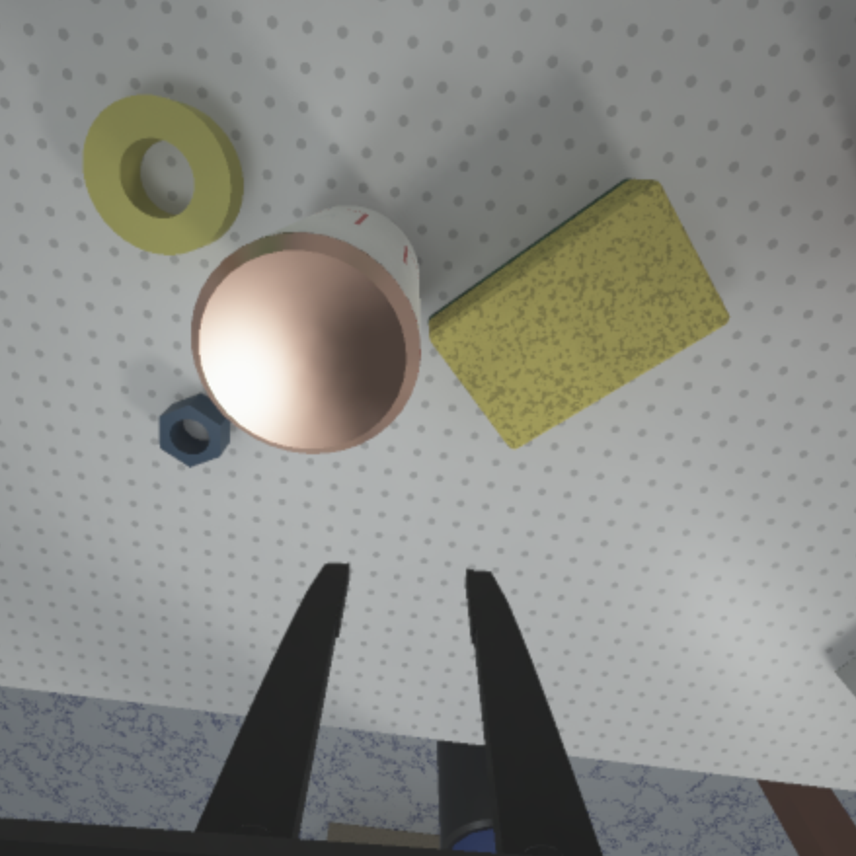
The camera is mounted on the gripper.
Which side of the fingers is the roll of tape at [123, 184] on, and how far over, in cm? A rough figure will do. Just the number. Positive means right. -13
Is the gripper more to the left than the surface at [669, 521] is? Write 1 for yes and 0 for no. 1
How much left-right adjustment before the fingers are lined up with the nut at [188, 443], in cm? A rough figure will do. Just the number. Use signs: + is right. -12
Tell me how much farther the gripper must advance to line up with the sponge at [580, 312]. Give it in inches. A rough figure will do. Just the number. 5
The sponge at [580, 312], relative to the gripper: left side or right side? right
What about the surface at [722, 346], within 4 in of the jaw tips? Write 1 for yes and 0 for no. 0
